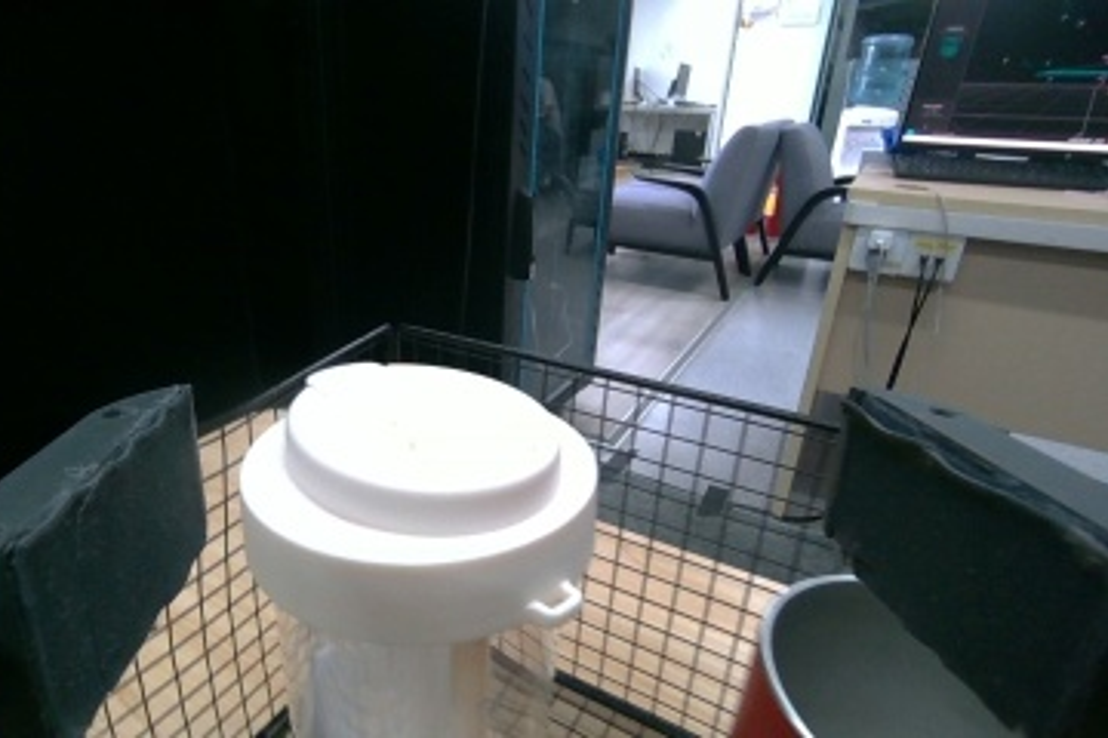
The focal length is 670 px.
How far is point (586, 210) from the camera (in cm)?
177.0
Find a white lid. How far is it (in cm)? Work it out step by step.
Position in the image: (420, 478)
Edges: (244, 502), (592, 502)
Size in pixels = 592 − 244 = 348 px
Real size ≈ 7.4 cm
Distance = focal length × real size ÷ size in pixels = 670 × 7.4 ÷ 348 = 14.2 cm
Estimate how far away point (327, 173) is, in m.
1.348
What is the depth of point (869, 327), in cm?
129.7
